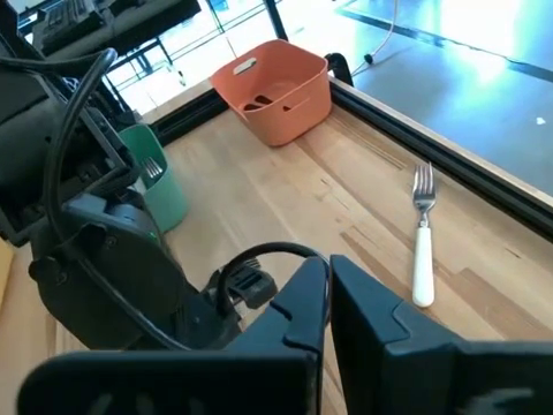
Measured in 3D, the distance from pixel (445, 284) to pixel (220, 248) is 10 inches.
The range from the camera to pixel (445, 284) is 13 inches.
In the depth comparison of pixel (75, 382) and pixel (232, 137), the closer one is pixel (75, 382).
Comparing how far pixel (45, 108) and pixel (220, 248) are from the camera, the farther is pixel (220, 248).
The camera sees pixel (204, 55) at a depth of 127 inches.
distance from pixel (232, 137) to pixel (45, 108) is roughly 17 inches
